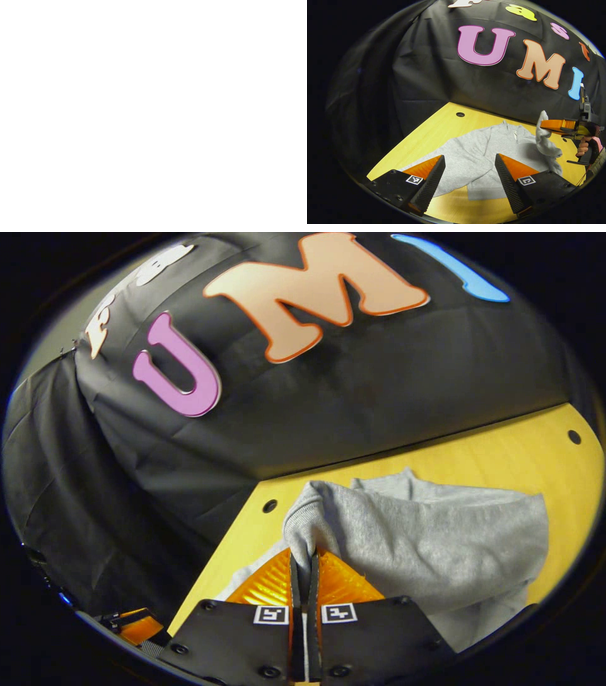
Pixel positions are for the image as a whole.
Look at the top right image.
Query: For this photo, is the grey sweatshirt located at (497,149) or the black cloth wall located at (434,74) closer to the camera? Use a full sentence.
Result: Of the grey sweatshirt located at (497,149) and the black cloth wall located at (434,74), nearest the camera position is the grey sweatshirt.
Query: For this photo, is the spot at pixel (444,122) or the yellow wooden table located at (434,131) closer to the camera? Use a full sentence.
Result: Of the spot at pixel (444,122) and the yellow wooden table located at (434,131), nearest the camera position is the yellow wooden table located at (434,131).
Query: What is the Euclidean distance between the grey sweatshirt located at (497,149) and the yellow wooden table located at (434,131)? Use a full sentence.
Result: The Euclidean distance from the grey sweatshirt located at (497,149) to the yellow wooden table located at (434,131) measures 29.2 centimeters.
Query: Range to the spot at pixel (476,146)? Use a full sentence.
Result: Looking through the camera, the spot at pixel (476,146) is about 36.7 centimeters away.
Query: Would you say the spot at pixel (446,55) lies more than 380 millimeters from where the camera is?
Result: Yes
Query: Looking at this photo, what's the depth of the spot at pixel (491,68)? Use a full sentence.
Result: In camera coordinates, the spot at pixel (491,68) has a depth of 47.1 centimeters.
